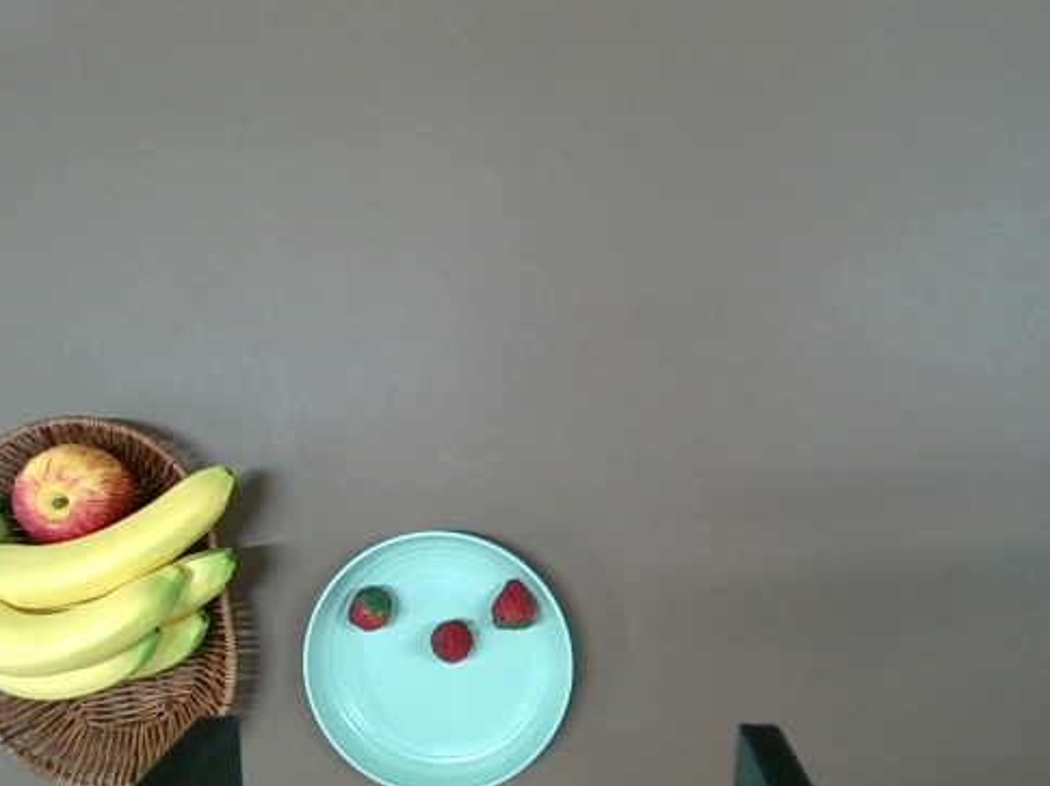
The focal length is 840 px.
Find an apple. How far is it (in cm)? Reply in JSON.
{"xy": [72, 488], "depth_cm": 57.0}
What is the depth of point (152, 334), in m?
0.635
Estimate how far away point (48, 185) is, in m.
0.632
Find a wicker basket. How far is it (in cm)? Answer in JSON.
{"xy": [96, 741], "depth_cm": 63.8}
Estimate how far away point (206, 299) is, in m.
0.633
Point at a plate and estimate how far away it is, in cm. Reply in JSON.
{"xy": [429, 726], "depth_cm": 63.8}
